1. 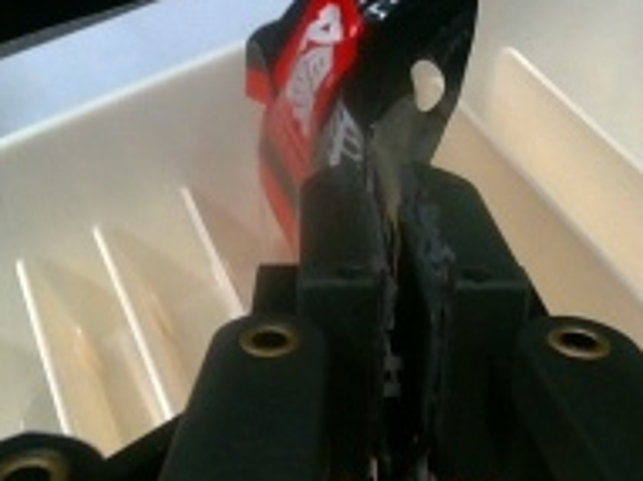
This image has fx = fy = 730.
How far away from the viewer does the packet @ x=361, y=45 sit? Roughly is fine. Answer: 11 centimetres
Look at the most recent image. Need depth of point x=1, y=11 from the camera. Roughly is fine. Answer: 110 centimetres
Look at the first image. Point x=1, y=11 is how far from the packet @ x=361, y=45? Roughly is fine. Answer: 116 centimetres
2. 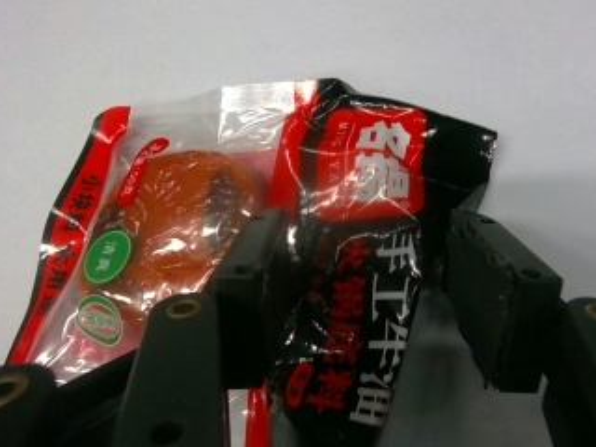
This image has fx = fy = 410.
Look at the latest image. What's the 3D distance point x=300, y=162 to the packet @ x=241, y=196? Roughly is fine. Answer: 2 centimetres
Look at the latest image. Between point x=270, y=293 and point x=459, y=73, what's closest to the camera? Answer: point x=270, y=293
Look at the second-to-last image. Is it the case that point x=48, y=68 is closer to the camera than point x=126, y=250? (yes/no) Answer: no
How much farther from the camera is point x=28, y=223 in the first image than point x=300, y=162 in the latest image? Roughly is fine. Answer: 6 centimetres
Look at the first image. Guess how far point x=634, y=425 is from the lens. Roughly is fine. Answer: 6 centimetres
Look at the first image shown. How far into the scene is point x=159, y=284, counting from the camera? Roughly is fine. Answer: 22 centimetres
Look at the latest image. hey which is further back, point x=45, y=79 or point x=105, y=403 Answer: point x=45, y=79
